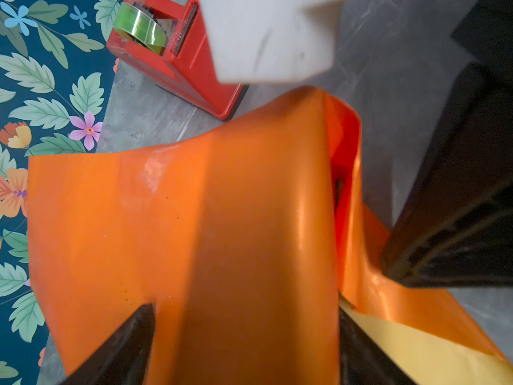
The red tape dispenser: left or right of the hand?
left
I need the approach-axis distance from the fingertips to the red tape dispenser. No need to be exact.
6 inches
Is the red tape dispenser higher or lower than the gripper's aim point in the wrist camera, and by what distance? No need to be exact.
up by 5 inches
